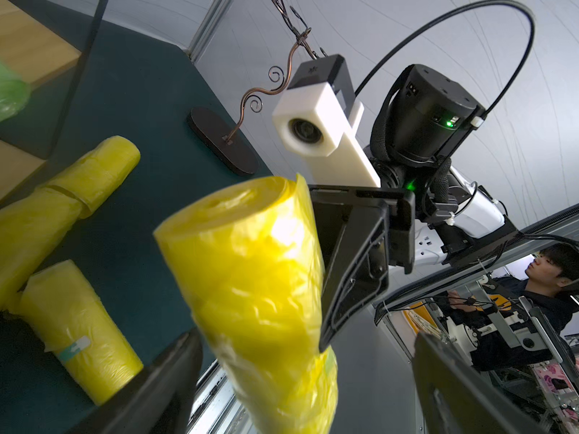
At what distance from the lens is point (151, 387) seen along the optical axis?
2.74 inches

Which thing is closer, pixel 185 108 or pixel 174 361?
pixel 174 361

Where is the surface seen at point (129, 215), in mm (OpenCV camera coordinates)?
(-248, -4, 403)

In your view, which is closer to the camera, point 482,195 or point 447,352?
point 447,352

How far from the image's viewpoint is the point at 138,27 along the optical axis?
68.3cm

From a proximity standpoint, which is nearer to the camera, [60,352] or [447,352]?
[447,352]

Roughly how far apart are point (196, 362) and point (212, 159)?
572 millimetres

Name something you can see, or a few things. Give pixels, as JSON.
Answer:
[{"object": "yellow roll", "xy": [258, 286]}]

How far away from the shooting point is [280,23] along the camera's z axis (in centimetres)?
70.6

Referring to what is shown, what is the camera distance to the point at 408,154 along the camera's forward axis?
0.681 ft

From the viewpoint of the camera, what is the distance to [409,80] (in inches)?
7.62

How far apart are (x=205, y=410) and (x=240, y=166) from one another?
48.3cm

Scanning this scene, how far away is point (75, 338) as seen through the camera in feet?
0.850

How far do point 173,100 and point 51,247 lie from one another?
18.02 inches

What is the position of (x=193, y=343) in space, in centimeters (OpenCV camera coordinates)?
(-3.3, 4.2, 9.0)

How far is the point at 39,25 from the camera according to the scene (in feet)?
0.836

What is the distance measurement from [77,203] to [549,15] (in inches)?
34.72

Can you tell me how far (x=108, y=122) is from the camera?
1.528 feet
